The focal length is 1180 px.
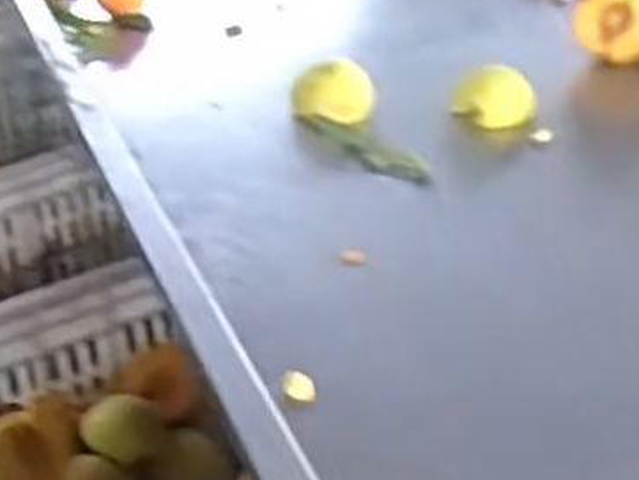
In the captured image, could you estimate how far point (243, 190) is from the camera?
84.5cm

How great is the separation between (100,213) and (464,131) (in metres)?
0.432

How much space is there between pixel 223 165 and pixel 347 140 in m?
0.095

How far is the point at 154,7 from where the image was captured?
1.101 metres

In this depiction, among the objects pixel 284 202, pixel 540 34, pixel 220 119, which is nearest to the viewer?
pixel 284 202

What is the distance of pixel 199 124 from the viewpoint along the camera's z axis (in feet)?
3.053

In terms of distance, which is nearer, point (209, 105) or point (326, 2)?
point (209, 105)

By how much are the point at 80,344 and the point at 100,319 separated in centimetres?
3.5

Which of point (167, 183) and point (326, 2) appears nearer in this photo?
point (167, 183)

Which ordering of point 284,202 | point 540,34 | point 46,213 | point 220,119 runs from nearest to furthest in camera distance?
point 284,202 → point 220,119 → point 540,34 → point 46,213

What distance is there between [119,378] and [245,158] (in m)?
0.236

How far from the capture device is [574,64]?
3.233 ft

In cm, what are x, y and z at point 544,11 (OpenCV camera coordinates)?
(20.0, -20.3, 105.7)

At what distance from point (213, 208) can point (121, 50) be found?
259mm

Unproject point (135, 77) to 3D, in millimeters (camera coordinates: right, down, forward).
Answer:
(-156, -138, 990)

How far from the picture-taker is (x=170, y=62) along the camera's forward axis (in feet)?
3.278

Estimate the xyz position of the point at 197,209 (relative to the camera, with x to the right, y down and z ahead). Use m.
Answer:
(-0.086, -0.021, 0.829)

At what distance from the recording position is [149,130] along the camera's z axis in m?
0.942

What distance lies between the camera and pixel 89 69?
98.9cm

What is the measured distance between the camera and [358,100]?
879 mm

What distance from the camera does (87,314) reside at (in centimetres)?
93.1

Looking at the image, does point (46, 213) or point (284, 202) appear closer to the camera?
point (284, 202)

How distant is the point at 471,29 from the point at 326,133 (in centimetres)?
25.3
